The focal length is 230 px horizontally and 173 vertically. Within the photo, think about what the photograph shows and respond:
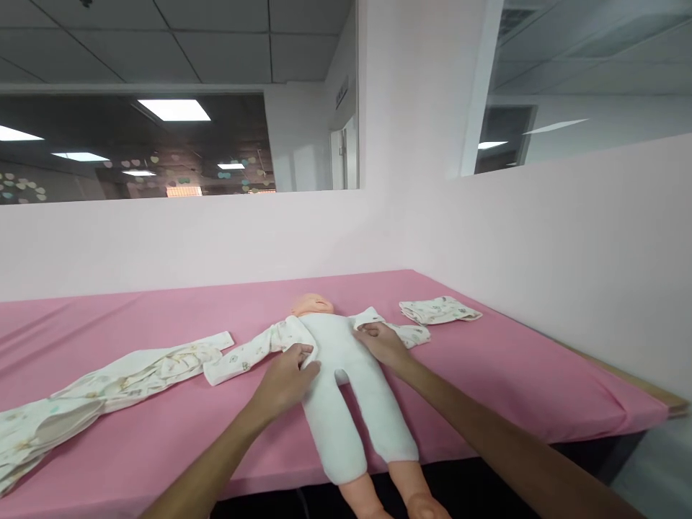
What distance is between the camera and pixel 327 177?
2.088 m

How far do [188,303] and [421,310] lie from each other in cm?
79.3

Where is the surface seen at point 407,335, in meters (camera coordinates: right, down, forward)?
(0.131, 0.225, 0.546)

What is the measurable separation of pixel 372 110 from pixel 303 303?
0.902 meters

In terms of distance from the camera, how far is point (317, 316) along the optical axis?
53.3 cm

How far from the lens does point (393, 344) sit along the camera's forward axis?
410 mm

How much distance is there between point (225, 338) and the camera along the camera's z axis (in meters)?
0.539

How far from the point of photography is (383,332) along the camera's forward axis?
0.443 meters

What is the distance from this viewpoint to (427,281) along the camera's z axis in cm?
99.0

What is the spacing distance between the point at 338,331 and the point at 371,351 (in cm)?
8.4

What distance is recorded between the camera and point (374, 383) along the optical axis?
14.52 inches

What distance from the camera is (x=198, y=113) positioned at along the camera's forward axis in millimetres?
2033

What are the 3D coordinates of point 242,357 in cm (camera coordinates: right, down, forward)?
(-21.0, 26.5, 43.6)

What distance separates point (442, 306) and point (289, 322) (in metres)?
0.441

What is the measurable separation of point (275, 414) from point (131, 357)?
1.294ft

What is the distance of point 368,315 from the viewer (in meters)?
0.526

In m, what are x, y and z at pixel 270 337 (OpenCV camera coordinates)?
(-0.163, 0.225, 0.474)
